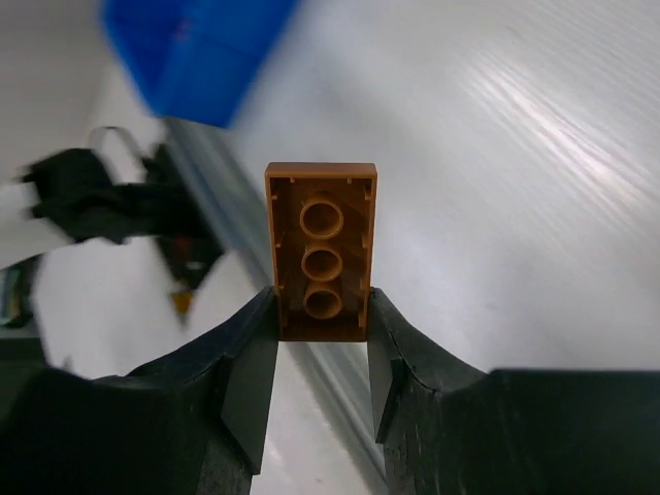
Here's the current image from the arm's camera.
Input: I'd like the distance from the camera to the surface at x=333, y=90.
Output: Looks like 355 millimeters.
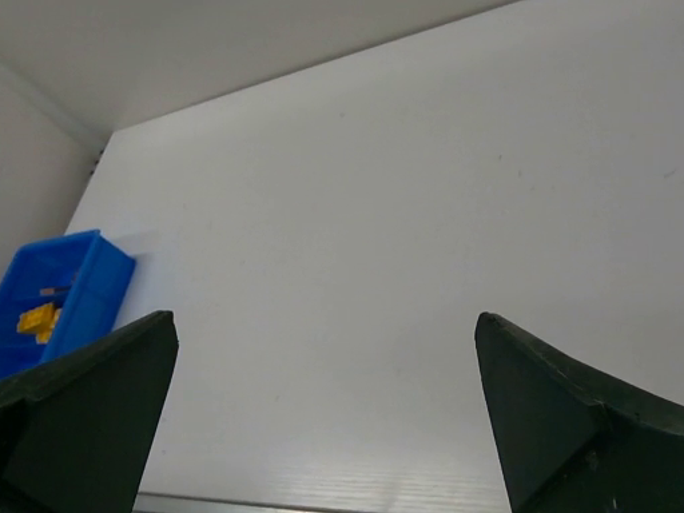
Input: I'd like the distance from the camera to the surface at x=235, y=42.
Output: Looks like 909 millimeters.
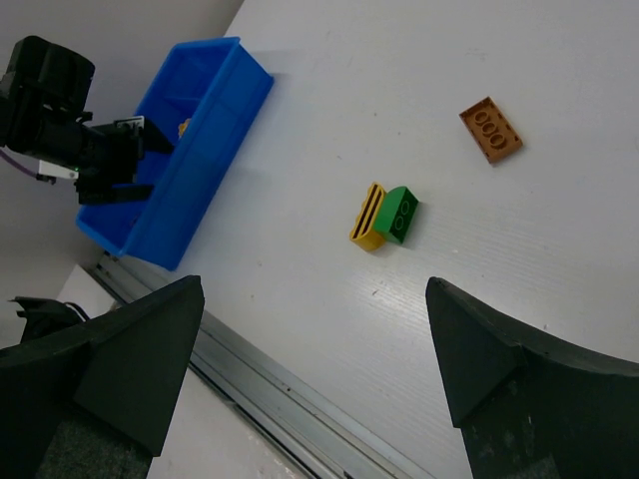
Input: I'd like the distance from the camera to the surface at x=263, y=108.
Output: Looks like 599 millimeters.
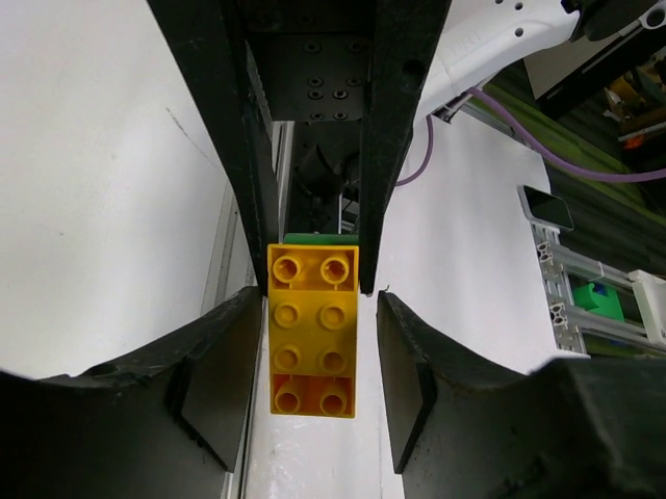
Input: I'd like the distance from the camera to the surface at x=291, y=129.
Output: Looks like 559 millimeters.
